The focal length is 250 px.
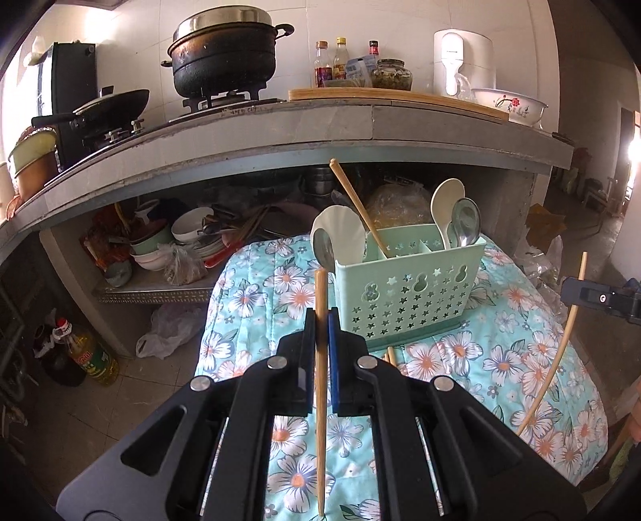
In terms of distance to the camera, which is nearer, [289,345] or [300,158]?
[289,345]

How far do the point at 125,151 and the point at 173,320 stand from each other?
777 millimetres

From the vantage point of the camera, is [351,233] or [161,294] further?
[161,294]

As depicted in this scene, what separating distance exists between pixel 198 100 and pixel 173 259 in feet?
1.478

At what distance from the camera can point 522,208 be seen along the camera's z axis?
0.503 m

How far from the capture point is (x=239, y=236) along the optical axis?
60.2 cm

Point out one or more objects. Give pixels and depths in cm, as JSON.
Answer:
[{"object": "green caddy", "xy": [405, 289], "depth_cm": 26.0}]

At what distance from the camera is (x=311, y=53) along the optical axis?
66.3cm

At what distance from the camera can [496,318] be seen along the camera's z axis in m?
0.301

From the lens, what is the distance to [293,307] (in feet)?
1.195

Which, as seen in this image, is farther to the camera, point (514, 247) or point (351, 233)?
point (514, 247)

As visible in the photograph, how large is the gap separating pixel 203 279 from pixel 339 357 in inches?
25.44

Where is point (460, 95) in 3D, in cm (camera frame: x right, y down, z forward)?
(38.5, -44.5, 49.9)

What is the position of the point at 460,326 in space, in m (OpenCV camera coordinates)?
(0.201, 0.104, 0.307)

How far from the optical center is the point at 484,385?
22.6 centimetres

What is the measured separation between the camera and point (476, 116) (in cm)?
32.8

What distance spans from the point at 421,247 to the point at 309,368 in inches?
10.26

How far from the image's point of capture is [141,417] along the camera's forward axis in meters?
0.552
